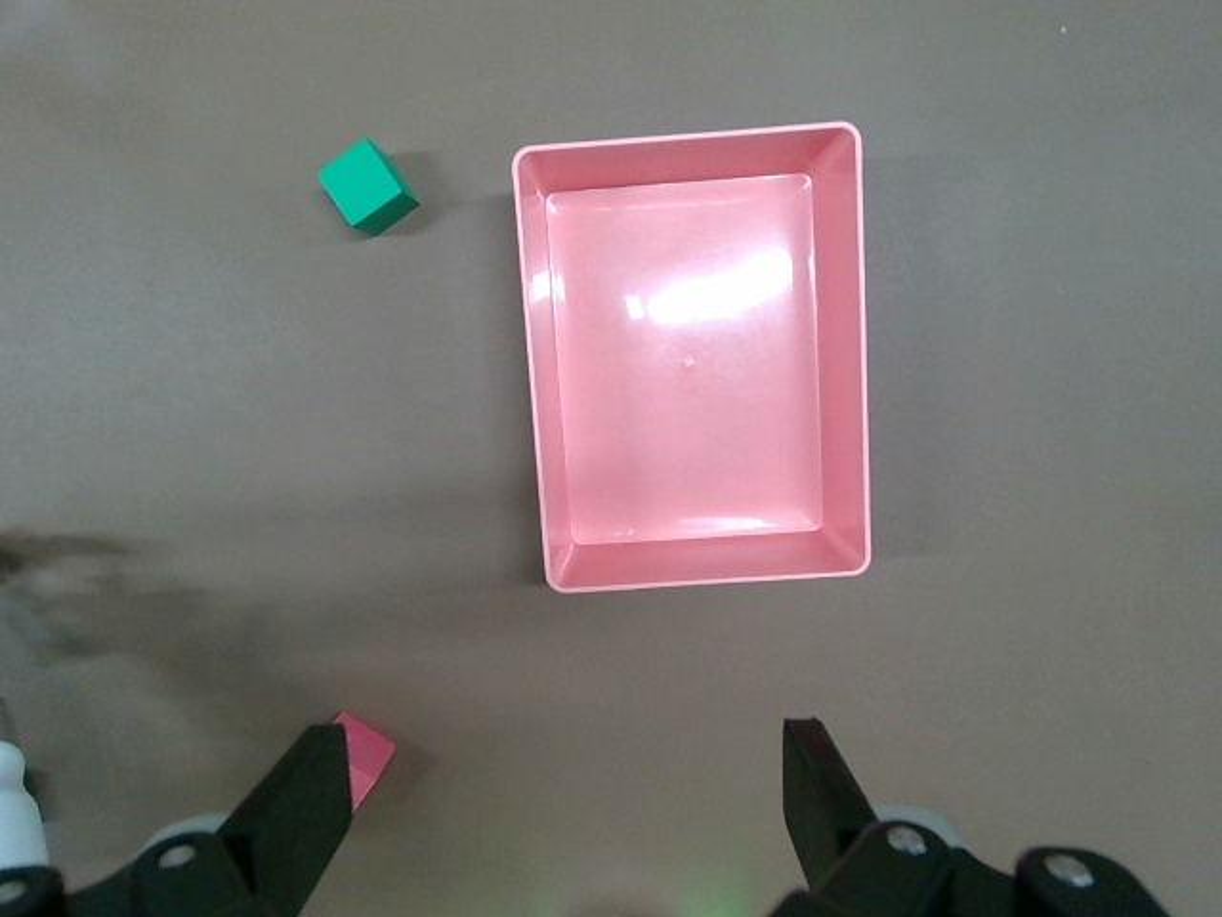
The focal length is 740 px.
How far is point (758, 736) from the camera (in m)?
0.666
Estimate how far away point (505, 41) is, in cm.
58.7
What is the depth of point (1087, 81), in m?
0.576
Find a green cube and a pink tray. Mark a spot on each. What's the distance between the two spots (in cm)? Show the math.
Green cube: at (363, 180), depth ≈ 56.0 cm
Pink tray: at (694, 291), depth ≈ 61.0 cm
Gap in the image plane ≈ 26.7 cm
Depth gap = 61.0 - 56.0 = 5.0 cm
Straight-line distance = √(gap in the image plane² + depth gap²) = √(26.7² + 5.0²) = 27.2 cm
